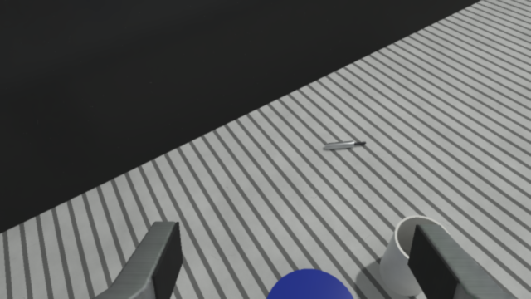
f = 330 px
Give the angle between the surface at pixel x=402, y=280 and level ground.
90 deg
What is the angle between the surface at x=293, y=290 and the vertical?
90 deg
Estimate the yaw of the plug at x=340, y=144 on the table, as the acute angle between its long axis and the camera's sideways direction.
3 deg
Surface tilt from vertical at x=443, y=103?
90 deg
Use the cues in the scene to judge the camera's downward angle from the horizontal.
49 deg
